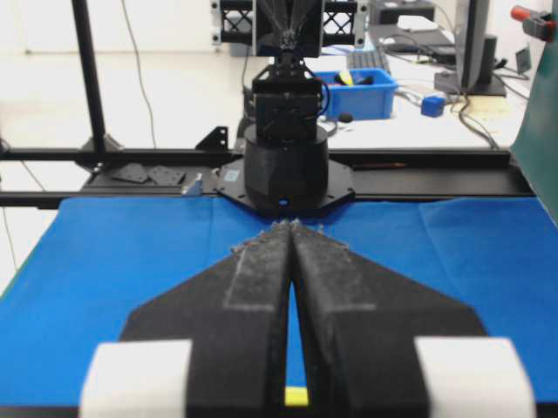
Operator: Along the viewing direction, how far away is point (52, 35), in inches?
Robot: around 133.1 in
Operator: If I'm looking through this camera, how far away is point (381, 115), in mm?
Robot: around 1003 mm
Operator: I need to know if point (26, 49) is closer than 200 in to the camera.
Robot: yes
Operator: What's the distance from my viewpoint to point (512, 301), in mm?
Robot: around 463 mm
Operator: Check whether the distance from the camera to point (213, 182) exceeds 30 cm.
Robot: yes
